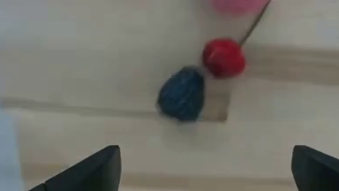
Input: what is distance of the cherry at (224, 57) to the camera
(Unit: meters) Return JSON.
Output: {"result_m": 0.132}
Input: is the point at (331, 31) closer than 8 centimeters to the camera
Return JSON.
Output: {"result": false}
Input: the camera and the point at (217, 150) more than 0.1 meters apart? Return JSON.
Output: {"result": true}
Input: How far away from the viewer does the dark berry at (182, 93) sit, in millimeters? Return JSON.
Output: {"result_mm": 139}
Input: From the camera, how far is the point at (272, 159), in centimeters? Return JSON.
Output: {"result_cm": 15.7}
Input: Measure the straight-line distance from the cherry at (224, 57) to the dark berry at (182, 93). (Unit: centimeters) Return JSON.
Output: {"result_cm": 2.6}
